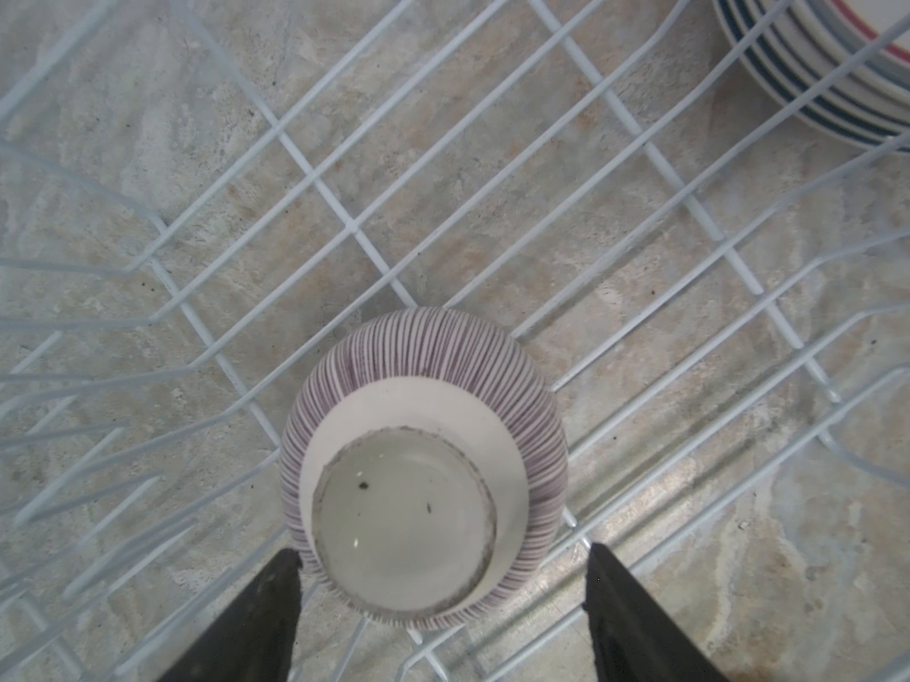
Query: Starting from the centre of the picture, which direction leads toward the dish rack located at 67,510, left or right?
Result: left
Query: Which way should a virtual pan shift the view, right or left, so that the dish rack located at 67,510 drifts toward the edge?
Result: right
